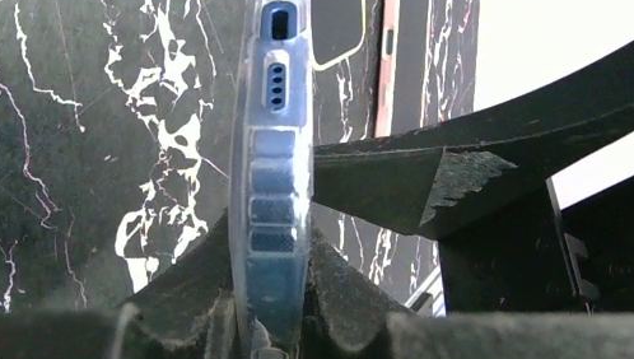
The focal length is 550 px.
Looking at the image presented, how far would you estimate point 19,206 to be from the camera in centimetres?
19.1

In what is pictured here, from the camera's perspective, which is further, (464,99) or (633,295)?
(464,99)

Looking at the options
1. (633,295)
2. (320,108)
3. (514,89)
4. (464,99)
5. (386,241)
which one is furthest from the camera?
(514,89)

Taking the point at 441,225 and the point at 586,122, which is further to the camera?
the point at 441,225

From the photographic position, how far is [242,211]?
85 mm

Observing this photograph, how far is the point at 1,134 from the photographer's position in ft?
0.591

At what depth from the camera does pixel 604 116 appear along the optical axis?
15.7 cm

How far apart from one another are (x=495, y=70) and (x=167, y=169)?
53.9 cm

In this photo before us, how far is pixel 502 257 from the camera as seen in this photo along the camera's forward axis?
0.189 metres

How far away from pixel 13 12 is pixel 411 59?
1.111 ft

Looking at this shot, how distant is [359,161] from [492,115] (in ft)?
0.141

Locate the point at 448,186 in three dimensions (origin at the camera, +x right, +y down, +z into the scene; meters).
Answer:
(0.043, 0.002, 0.184)

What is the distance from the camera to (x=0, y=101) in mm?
177

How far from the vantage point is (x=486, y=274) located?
0.193 meters

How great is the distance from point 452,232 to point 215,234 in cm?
11.8

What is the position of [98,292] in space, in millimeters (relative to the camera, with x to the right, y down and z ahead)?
(-92, 48, 229)

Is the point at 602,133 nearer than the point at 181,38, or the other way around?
the point at 602,133

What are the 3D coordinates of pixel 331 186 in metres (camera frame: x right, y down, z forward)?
(0.004, 0.002, 0.181)

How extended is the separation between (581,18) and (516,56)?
0.261 ft

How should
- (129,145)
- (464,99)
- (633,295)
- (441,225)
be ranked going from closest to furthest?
(633,295)
(441,225)
(129,145)
(464,99)

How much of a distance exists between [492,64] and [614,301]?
57.4cm

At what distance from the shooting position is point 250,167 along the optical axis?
0.085 meters

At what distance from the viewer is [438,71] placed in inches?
21.68
